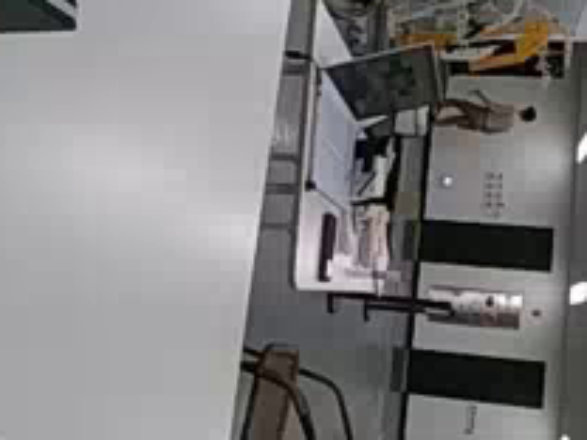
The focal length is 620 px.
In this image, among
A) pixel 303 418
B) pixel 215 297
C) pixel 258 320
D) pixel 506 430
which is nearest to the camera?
pixel 215 297

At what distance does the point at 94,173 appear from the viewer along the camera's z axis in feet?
1.420

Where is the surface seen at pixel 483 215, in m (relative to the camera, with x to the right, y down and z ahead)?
(3.248, -0.071, 10.141)

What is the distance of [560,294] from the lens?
9.755 m

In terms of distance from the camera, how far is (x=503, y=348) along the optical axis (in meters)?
10.072

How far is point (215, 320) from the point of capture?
0.612m

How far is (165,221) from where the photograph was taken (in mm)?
520

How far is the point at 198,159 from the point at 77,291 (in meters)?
0.184

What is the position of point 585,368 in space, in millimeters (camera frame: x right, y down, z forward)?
(4028, 2050, 7991)

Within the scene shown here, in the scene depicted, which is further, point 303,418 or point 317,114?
point 303,418

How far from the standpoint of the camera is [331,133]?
1.365 metres

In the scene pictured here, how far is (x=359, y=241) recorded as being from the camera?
1757 mm

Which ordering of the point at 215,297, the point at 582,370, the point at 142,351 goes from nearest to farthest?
the point at 142,351, the point at 215,297, the point at 582,370

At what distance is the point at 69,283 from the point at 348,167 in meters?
1.179

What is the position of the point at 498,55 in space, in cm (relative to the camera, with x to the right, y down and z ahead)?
(218.4, -176.2, 635.4)

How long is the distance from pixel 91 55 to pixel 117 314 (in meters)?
0.182

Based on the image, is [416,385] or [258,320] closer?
[258,320]

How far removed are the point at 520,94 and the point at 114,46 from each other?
1079.6 cm

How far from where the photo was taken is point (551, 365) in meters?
9.761

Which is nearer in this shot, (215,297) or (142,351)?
(142,351)

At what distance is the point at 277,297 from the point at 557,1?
5.665 meters

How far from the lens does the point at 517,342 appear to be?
9981 millimetres

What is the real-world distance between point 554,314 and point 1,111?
34.719 feet
